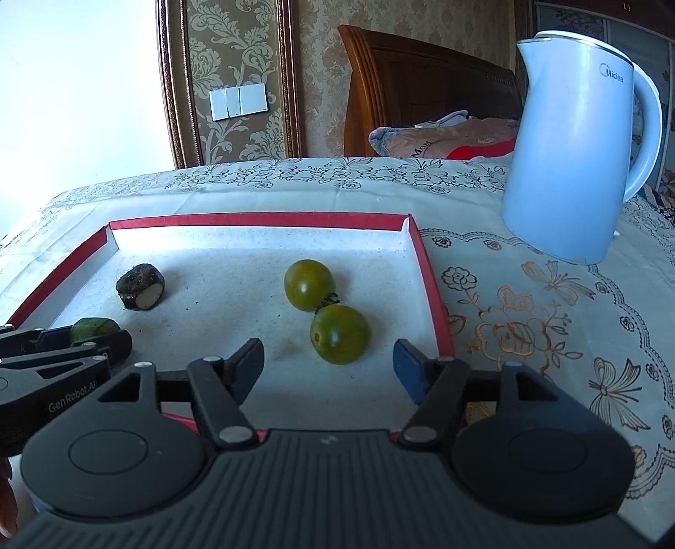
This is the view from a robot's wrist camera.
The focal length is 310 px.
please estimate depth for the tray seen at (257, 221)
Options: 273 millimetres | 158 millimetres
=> 273 millimetres
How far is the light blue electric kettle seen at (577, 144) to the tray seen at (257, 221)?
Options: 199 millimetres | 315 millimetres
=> 315 millimetres
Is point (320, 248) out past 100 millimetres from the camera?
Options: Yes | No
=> Yes
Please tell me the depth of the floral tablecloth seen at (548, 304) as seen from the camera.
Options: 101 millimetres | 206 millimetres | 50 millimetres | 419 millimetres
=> 206 millimetres
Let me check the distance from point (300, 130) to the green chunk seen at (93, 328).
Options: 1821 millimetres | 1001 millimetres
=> 1001 millimetres
